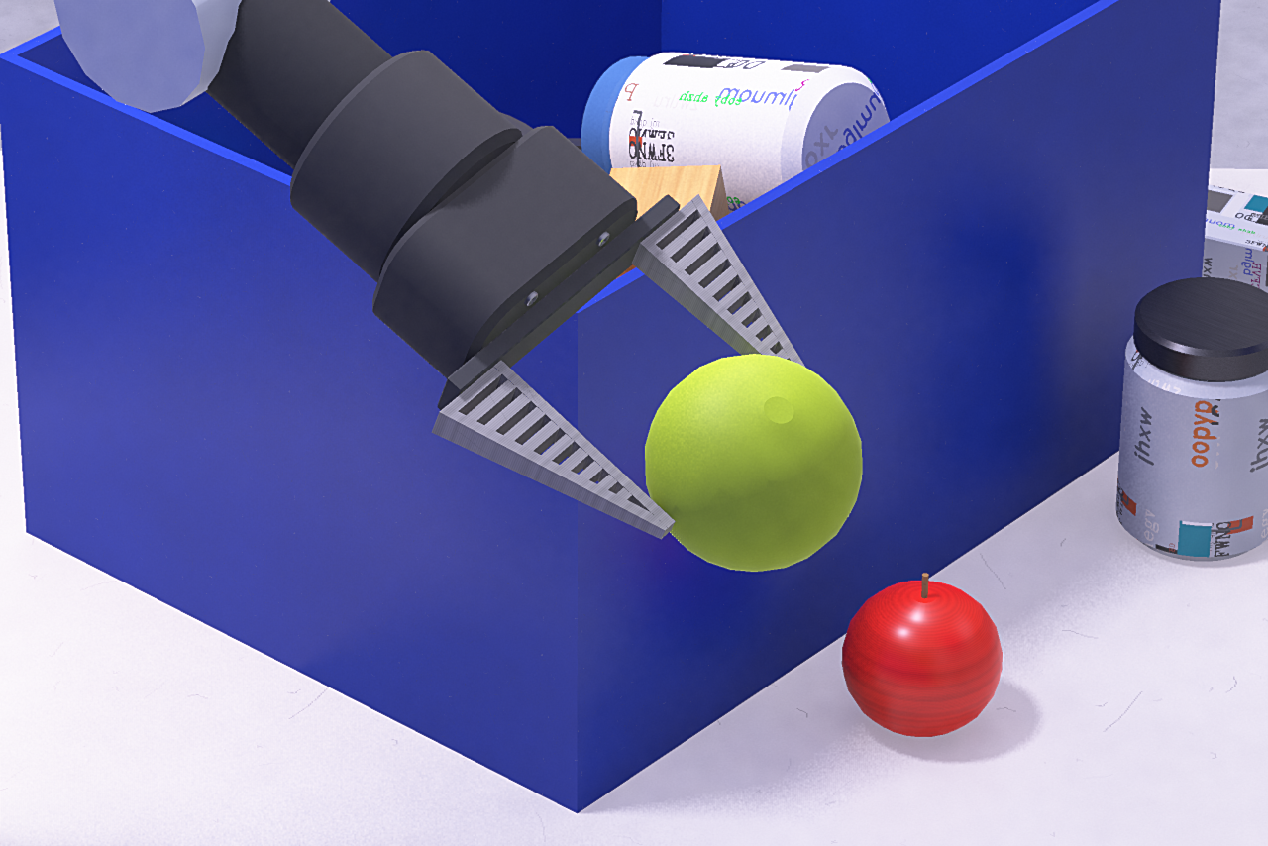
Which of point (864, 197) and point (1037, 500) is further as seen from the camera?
point (1037, 500)

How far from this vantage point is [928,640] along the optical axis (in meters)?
2.060

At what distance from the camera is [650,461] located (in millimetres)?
1637

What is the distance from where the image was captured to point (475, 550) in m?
2.026

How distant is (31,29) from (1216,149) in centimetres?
91.4

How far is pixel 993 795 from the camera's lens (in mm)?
2061

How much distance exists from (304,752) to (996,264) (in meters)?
0.336

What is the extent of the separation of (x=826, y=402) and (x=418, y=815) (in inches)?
18.27

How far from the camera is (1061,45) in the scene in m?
2.124

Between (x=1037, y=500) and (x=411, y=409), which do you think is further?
(x=1037, y=500)

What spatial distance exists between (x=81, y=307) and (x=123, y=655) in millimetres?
139

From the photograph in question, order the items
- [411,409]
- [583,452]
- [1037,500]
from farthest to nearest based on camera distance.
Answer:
1. [1037,500]
2. [411,409]
3. [583,452]

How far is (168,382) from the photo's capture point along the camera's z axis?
83.07 inches

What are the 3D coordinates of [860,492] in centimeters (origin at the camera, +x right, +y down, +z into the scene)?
(8.9, 2.7, 212.5)

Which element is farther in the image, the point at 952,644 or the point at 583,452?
the point at 952,644

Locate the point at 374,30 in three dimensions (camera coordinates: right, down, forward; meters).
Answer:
(-0.109, -0.165, 2.267)

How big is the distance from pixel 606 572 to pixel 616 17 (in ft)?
1.493

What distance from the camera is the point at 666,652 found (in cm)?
205.7

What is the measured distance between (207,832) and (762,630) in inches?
9.19

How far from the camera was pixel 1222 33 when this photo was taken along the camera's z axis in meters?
4.162

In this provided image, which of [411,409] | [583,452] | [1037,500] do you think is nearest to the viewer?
[583,452]

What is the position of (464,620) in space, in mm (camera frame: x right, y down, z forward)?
(-64, 75, 2047)

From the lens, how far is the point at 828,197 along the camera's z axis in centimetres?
203.4
